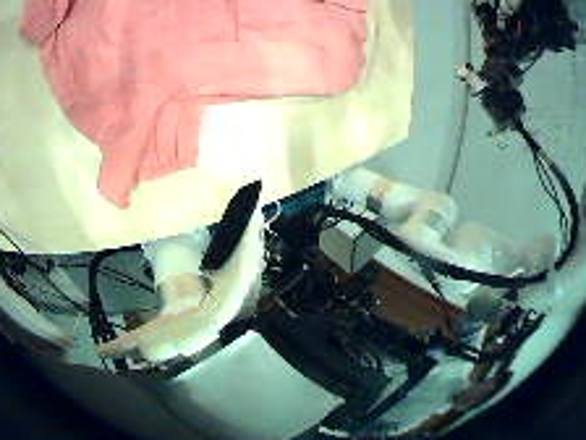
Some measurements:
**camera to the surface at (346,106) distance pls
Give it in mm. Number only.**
387

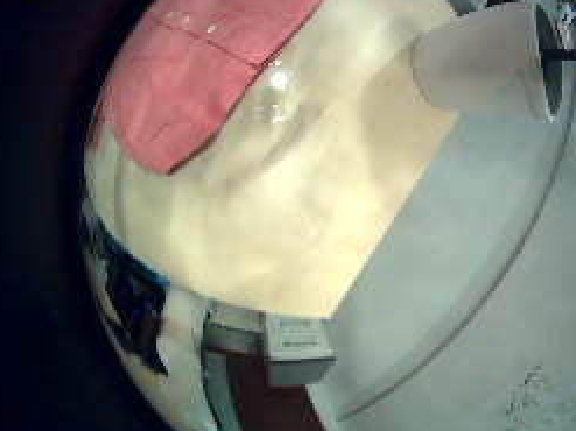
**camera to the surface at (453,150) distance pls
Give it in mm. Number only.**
522

